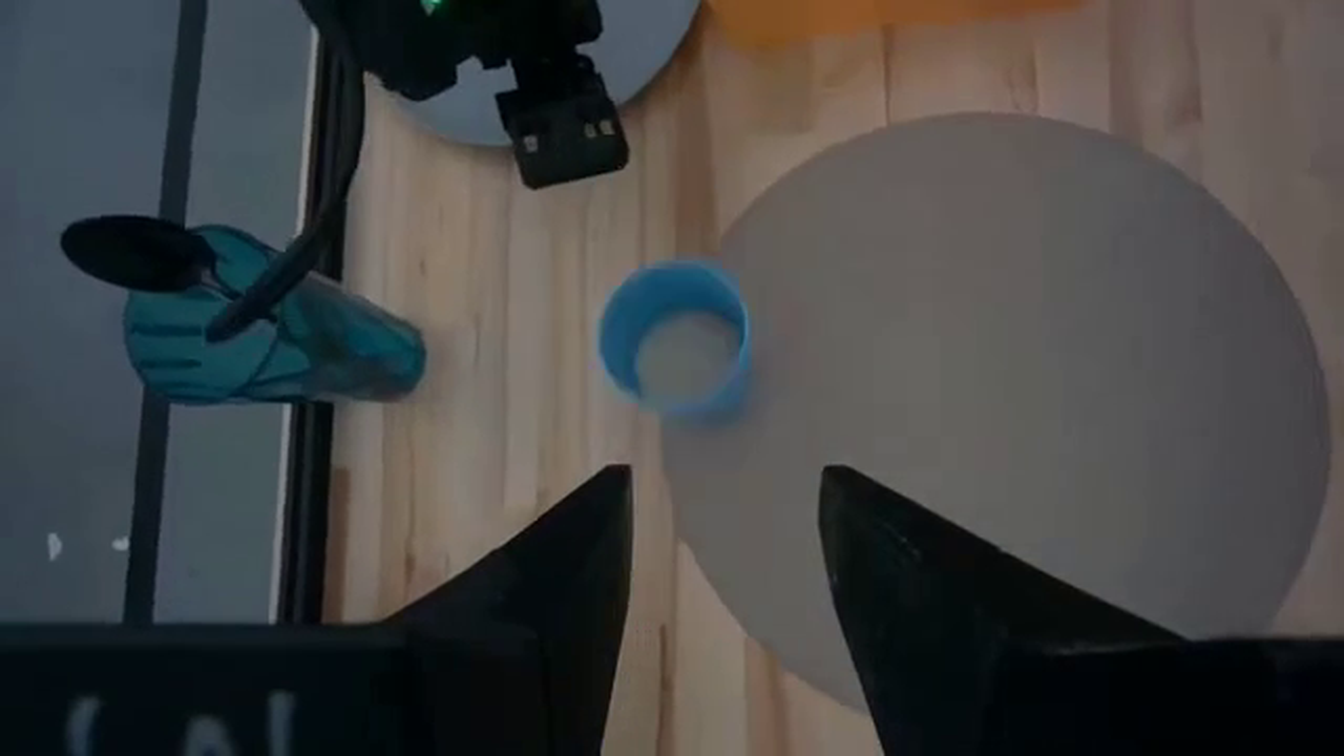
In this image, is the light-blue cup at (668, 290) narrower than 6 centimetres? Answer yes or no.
no
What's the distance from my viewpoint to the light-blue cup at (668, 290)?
~419 millimetres
